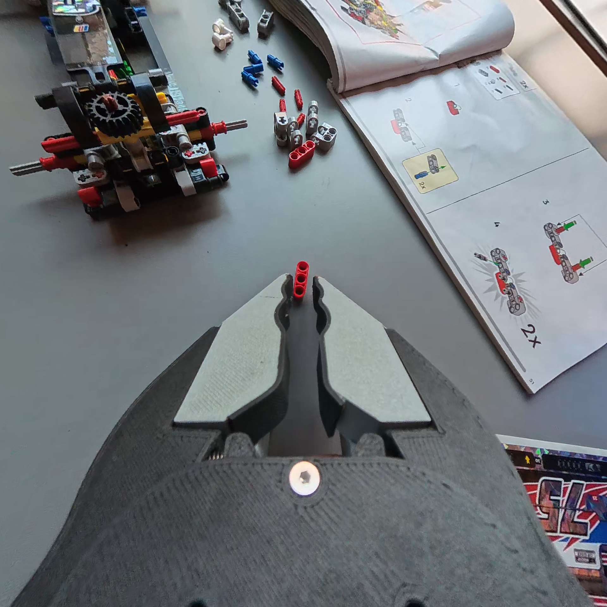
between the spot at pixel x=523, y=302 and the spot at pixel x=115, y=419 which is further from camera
spot at pixel x=523, y=302

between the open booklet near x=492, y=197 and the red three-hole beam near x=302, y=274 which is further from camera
open booklet

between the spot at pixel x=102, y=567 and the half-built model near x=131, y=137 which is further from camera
half-built model near x=131, y=137

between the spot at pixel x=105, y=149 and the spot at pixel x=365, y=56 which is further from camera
spot at pixel x=365, y=56

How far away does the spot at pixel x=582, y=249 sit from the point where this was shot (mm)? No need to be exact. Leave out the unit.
191

